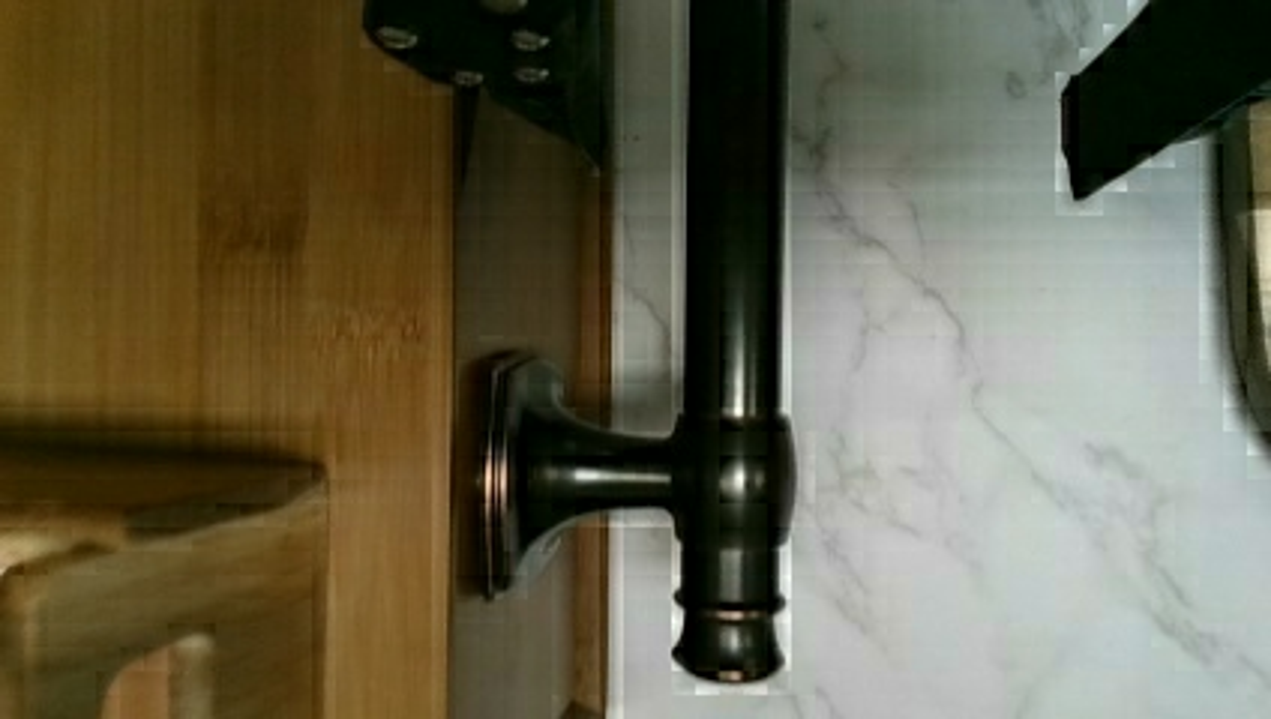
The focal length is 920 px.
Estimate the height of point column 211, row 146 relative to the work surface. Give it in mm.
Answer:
Relative to the work surface, the height of point column 211, row 146 is 129 millimetres.
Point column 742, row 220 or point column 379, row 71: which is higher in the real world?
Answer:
Of point column 742, row 220 and point column 379, row 71, point column 379, row 71 is higher.
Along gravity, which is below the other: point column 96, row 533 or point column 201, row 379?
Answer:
Of point column 96, row 533 and point column 201, row 379, point column 201, row 379 is lower.
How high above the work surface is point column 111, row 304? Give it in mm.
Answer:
Relative to the work surface, the height of point column 111, row 304 is 129 millimetres.
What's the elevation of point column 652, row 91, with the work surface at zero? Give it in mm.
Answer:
Measured up from the work surface, point column 652, row 91 is at 0 millimetres.
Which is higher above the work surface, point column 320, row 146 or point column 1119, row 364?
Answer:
The one that's higher is point column 320, row 146.
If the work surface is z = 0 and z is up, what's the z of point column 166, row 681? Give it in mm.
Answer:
Measured up from the work surface, point column 166, row 681 is at 168 millimetres.
